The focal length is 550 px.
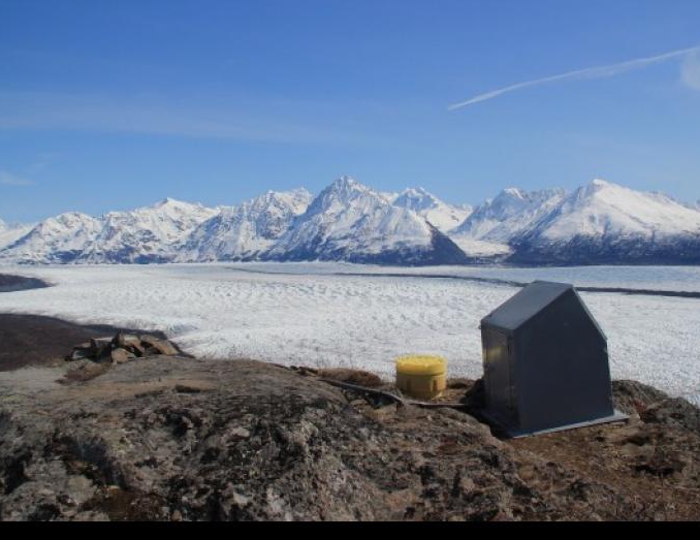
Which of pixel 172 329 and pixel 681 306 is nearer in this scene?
pixel 172 329

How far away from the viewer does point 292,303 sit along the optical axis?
154 feet

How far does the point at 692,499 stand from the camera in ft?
24.2

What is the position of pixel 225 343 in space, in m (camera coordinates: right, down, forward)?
(-6.25, 3.69, 27.84)

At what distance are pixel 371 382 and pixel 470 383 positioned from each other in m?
2.79

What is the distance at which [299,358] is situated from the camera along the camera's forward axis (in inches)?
956

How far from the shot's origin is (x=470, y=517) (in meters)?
5.90

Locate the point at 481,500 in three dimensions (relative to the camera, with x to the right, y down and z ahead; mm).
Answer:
(1481, 2591, 6274)

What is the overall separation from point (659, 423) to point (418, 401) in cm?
453

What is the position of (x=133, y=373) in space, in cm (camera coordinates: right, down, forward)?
(-417, 199, 1069)

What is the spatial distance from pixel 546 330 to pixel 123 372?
802cm

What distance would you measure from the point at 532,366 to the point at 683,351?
19463mm

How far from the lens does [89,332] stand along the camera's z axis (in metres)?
33.2

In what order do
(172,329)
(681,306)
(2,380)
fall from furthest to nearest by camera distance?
1. (681,306)
2. (172,329)
3. (2,380)

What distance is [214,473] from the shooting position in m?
5.88

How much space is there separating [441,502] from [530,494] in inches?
44.9

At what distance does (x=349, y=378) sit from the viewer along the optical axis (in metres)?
13.3

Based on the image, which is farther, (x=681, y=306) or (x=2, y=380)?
(x=681, y=306)

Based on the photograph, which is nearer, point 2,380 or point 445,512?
point 445,512

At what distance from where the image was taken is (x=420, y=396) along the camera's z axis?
11.9m

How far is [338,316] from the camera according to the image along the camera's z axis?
125ft

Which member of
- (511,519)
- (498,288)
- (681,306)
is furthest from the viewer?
(498,288)

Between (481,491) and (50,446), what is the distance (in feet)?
16.4
